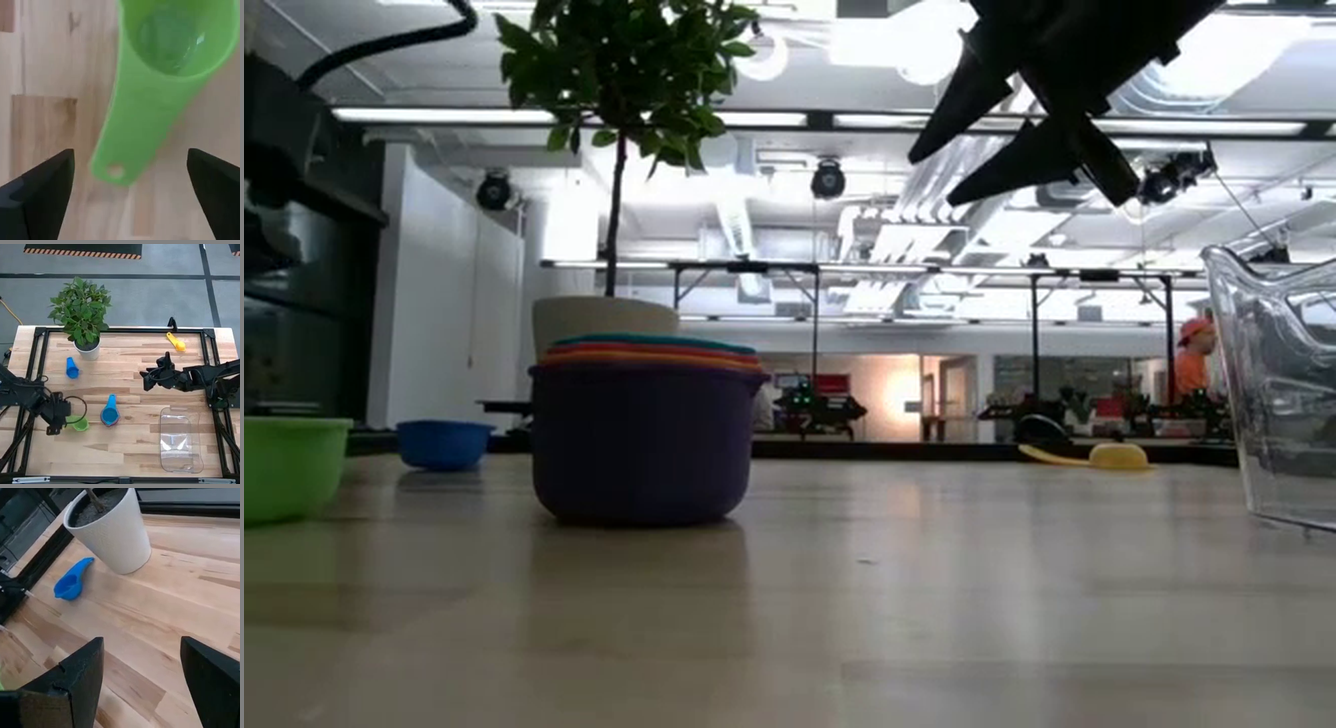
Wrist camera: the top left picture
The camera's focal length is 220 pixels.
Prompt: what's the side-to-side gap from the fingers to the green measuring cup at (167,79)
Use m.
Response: Right by 0.016 meters

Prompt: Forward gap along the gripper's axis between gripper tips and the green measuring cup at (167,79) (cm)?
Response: 1.1 centimeters

